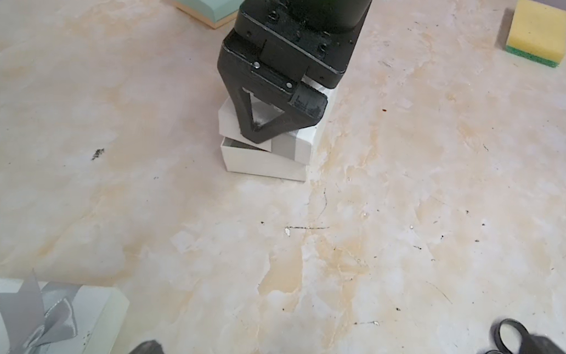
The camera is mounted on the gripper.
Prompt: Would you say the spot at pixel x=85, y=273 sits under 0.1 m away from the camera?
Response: Nope

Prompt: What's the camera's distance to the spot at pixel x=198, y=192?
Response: 0.32 m

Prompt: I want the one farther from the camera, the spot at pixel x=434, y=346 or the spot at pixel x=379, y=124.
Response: The spot at pixel x=379, y=124

